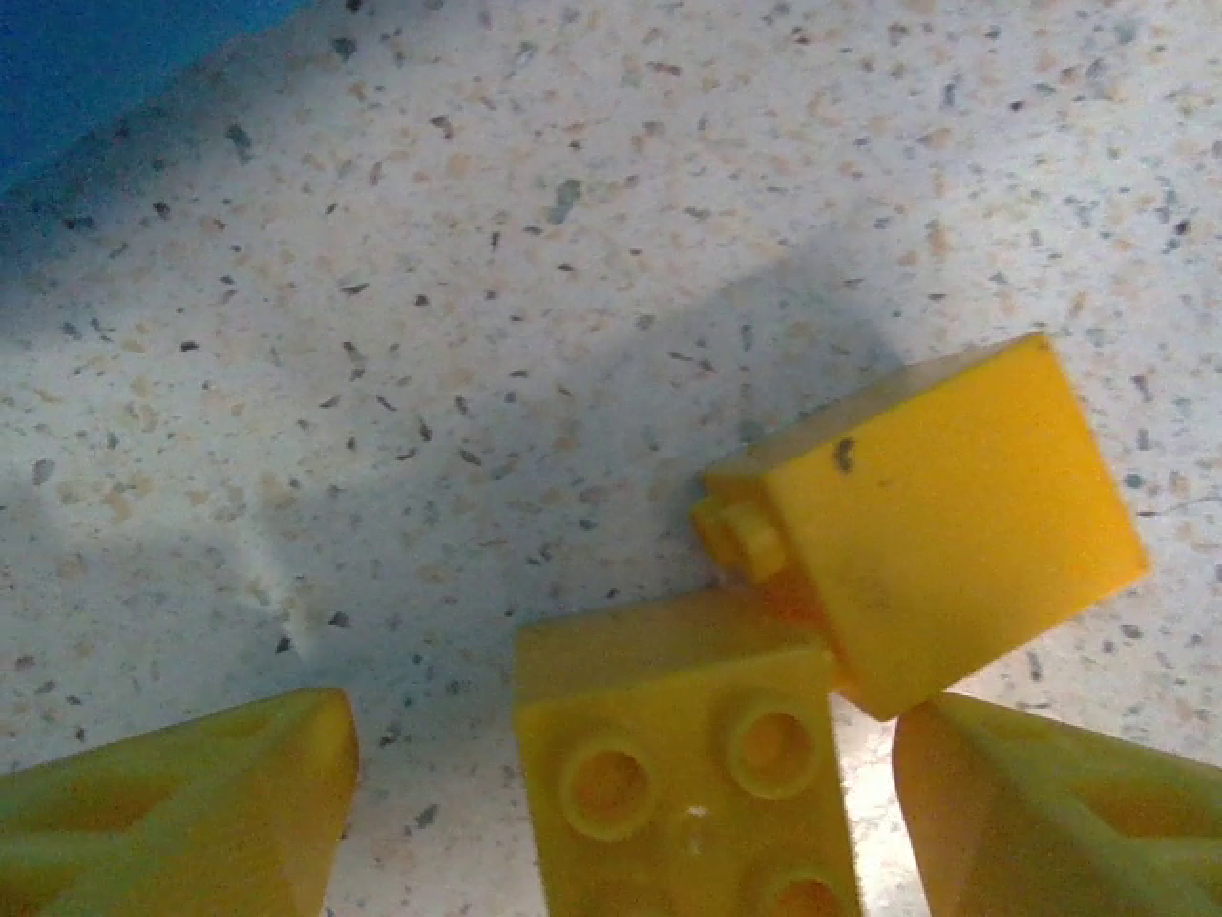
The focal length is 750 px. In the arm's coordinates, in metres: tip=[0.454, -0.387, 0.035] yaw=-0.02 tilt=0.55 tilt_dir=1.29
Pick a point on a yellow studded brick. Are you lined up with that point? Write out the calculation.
Yellow studded brick: pixel (678, 765)
Where the gripper would land: (620, 730)
Offset right in the image ≈ 0.003 m
Offset up in the image ≈ 0.003 m
Image right, in the arm's axes = (cos(yaw), sin(yaw)) = (cos(-0.02), sin(-0.02)) = (1.000, -0.020)
Image up, in the arm's axes = (-sin(yaw), cos(yaw)) = (0.020, 1.000)
Move = offset right · image right + offset up · image up = 0.003 · (1.000, -0.020) + 0.003 · (0.020, 1.000) = (0.003, 0.003) m
Target = tip + move = (0.454, -0.387) + (0.003, 0.003) = (0.457, -0.384) m
Length of the move = √(0.003² + 0.003²) = 0.004 m
Lined up (within 0.02 m)? 0.004 < 0.02, so yes
